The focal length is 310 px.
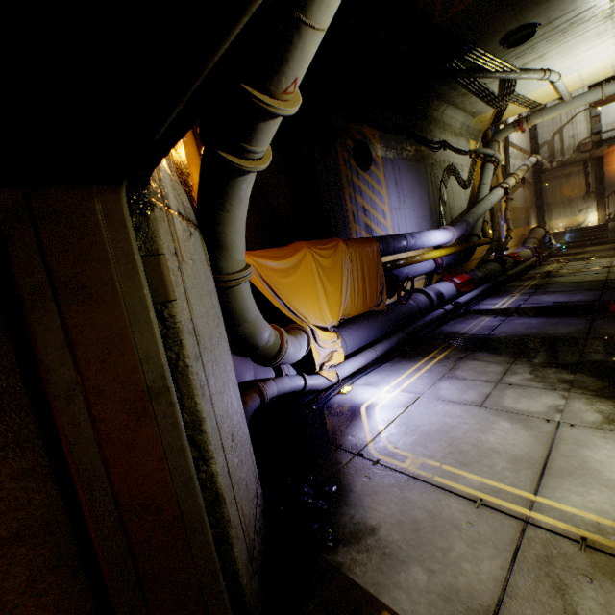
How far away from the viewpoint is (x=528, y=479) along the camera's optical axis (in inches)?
99.3

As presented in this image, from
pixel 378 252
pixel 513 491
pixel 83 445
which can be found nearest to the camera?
pixel 83 445

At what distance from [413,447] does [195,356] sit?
2.65m

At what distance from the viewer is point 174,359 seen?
4.14 feet

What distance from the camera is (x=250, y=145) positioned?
1819mm

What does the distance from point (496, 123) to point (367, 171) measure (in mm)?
10662

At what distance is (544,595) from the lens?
1.72 m

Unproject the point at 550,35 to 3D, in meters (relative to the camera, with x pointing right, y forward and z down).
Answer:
(6.87, 8.70, -7.71)

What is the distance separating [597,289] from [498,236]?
9.17 metres

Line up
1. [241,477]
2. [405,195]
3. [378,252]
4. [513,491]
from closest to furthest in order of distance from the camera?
[241,477]
[513,491]
[378,252]
[405,195]

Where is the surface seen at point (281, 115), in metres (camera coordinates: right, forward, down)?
(-0.14, 1.66, -1.03)

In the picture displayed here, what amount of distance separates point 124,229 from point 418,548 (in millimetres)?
2620

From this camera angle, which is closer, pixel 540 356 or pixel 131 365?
pixel 131 365

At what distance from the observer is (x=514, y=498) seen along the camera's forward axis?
238cm

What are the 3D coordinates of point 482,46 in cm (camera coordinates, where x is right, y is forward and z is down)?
(493, 865, -734)

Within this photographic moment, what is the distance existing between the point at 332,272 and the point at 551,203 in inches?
1042

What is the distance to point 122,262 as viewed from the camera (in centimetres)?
110

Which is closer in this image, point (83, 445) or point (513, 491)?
point (83, 445)

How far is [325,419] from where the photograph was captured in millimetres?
4129

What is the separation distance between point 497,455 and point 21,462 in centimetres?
340

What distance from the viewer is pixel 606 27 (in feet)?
29.1

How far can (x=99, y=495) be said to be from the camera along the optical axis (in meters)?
1.03

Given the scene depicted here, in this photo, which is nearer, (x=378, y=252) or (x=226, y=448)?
(x=226, y=448)
